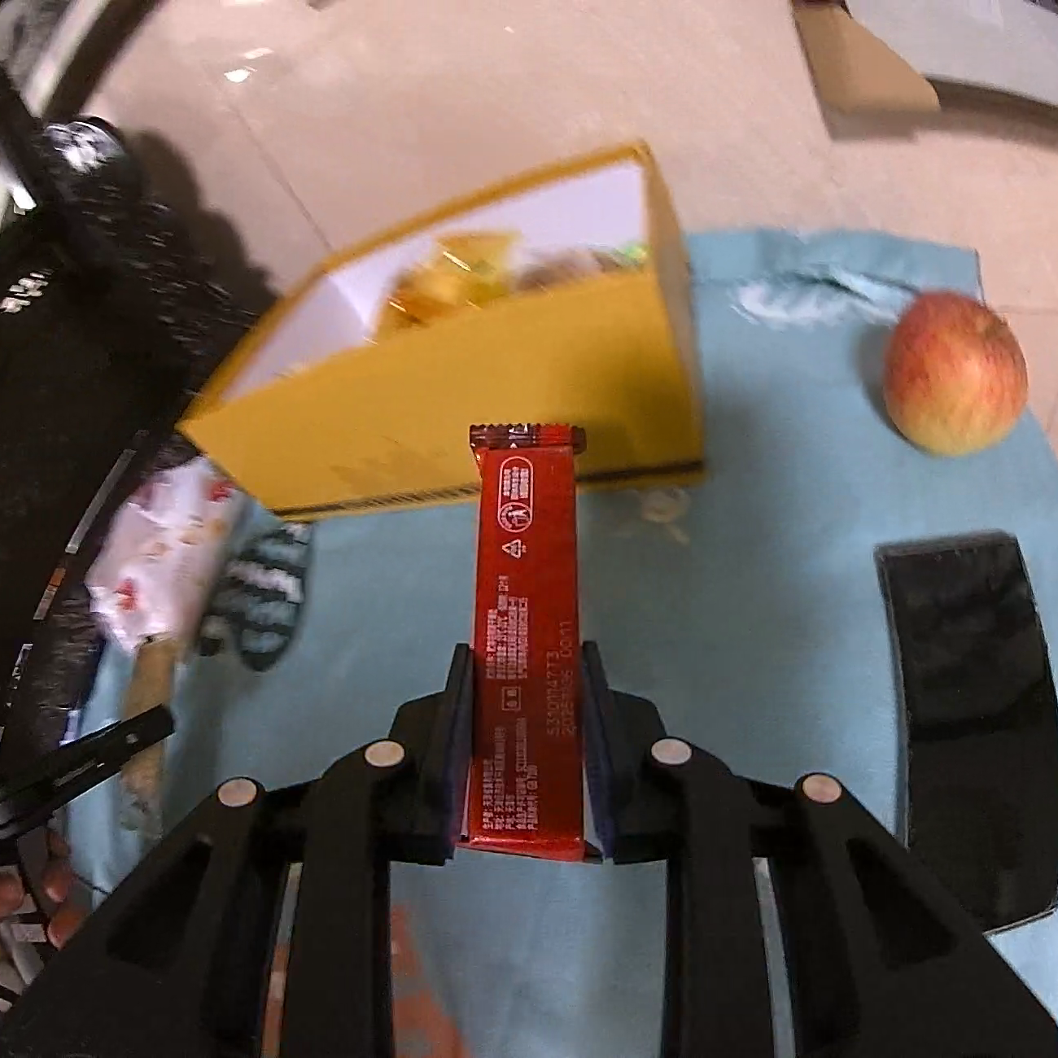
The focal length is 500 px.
> Suppose the robot is aiming for the red snack bar but is positioned above the apple by mistake. To fix this, should it move left or right?
left
> If the robot collected items in top-down order as shown in the photo, which of the black phone or the red snack bar would be collected later?
the red snack bar
> Asked to hand over the left-hand one of the two as seen in the picture, which would you give, the red snack bar or the black phone?
the red snack bar
> Which side of centre would the yellow box at (324, 420) appear on in a copy of this photo wrongly mirrored left-to-right once, right or left?
right
> If you faced the camera, which of your ears, left or right, would be nearer to the black phone?
left
